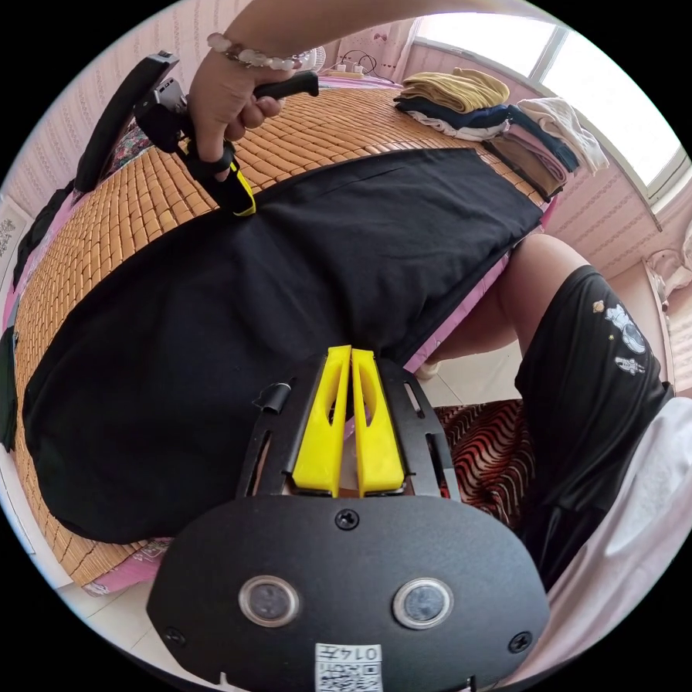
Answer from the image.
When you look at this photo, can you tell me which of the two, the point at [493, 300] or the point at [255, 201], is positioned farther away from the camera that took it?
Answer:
The more distant is the point at [493, 300].
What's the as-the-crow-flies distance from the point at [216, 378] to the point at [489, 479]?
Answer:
Estimated: 317 millimeters.
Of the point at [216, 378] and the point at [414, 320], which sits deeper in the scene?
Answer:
I'd go with the point at [414, 320].
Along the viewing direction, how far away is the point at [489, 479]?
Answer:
The depth is 206 millimeters.
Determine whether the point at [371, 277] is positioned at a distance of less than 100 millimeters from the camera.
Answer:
no
